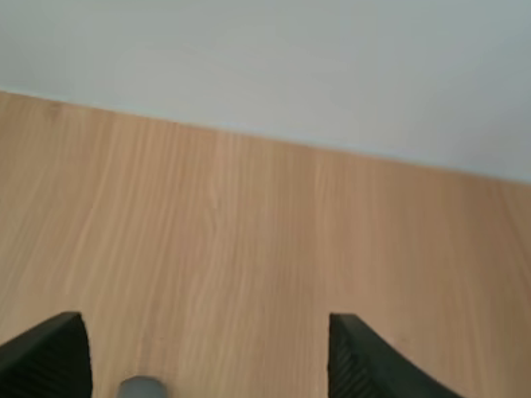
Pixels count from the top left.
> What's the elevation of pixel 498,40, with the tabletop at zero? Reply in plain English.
Its height is 0.131 metres.
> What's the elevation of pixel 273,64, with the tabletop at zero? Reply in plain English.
Its height is 0.076 metres.
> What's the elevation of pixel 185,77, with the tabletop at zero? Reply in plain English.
Its height is 0.048 metres.
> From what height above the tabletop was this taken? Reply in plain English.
The camera is at 0.315 metres.
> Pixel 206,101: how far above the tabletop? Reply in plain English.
It's 0.028 metres up.
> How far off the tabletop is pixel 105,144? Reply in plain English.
It's 0.000 metres up.
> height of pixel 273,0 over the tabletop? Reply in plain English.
It's 0.126 metres up.
